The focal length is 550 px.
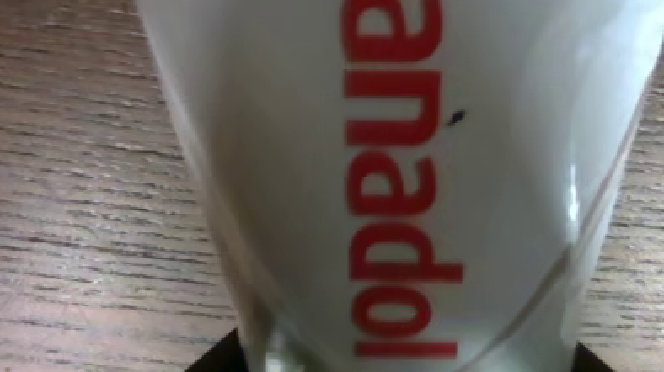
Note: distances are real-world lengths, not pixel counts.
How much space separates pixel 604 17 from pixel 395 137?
27 millimetres

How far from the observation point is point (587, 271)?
9.8 cm

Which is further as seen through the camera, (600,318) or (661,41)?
(600,318)

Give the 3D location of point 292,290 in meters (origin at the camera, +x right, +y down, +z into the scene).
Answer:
(-0.005, 0.013, 0.069)

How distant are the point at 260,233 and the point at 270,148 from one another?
0.036 ft

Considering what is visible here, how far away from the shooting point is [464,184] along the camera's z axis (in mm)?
61

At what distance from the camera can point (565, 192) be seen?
6.3 centimetres

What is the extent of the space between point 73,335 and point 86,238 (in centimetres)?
2.6

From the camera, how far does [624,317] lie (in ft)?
0.337

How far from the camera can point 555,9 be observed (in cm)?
5.5

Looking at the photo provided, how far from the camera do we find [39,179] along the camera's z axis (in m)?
0.101

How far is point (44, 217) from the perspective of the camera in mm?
105

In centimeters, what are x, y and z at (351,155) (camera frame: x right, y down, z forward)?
(0.2, -0.3, 6.1)

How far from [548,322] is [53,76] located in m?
0.082

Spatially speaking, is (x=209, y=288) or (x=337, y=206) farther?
(x=209, y=288)

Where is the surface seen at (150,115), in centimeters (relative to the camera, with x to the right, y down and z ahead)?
(-2.9, -1.2, 9.2)

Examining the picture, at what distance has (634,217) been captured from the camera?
9.1 centimetres

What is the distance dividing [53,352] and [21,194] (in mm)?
38

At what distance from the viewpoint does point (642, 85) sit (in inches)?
3.05

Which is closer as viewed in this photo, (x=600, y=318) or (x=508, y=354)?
(x=508, y=354)

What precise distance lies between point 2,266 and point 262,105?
0.077 meters
